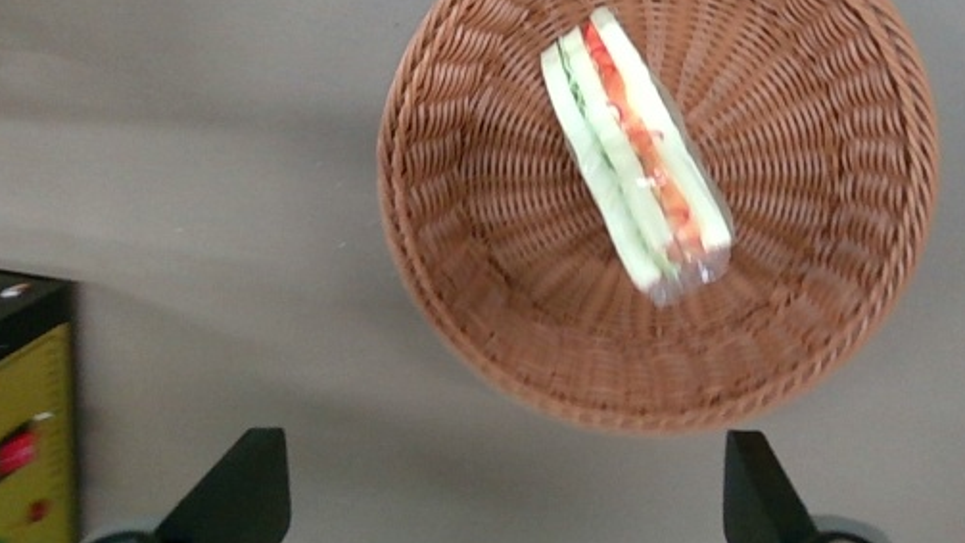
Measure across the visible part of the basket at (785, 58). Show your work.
Physical size ~ 28.8 cm
Edges: (380, 161), (935, 161)
Size in the image = 935 - 380 = 555 px
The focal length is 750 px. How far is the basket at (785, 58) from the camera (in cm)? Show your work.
Depth = focal length * physical size / size in the image = 750 * 28.8 / 555 = 38.9 cm
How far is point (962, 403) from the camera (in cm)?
48.0
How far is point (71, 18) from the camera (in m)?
0.434
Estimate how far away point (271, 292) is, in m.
0.475
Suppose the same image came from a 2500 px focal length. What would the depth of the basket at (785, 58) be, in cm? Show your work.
Depth = focal length * physical size / size in the image = 2500 * 28.8 / 555 = 129.7 cm
